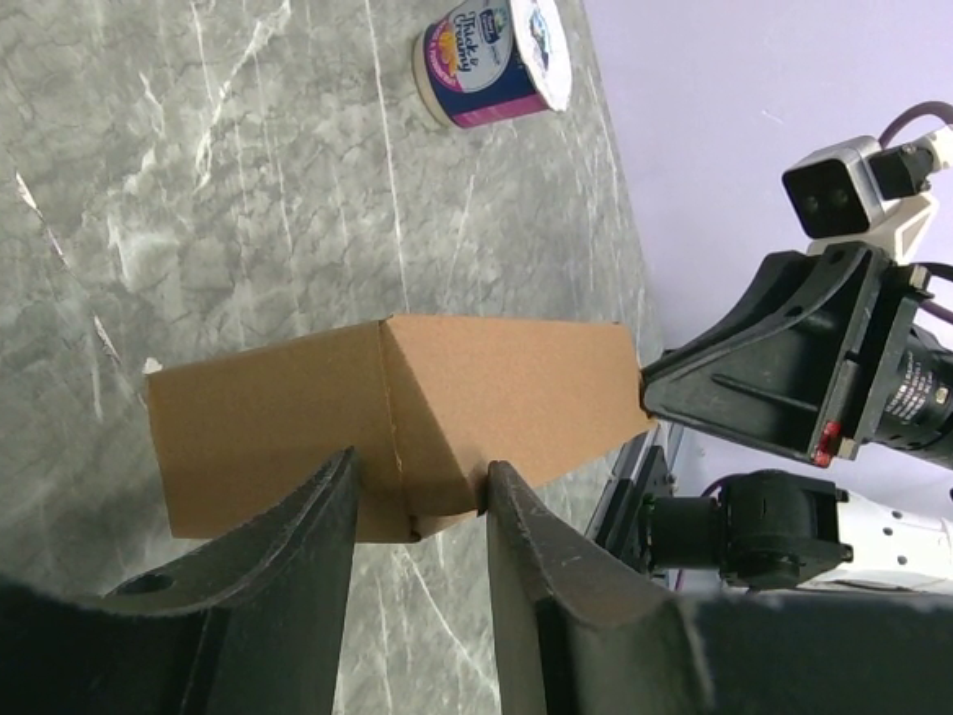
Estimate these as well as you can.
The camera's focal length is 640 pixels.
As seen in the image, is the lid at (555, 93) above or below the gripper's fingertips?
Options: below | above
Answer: above
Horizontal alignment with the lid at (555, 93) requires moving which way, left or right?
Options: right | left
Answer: right
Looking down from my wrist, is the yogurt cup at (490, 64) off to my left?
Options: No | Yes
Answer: No
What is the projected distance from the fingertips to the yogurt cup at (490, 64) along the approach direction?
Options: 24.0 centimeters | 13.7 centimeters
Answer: 24.0 centimeters
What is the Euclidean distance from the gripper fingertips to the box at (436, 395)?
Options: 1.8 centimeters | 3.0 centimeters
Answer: 1.8 centimeters
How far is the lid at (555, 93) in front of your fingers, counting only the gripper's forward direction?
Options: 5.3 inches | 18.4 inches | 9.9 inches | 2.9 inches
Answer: 9.9 inches
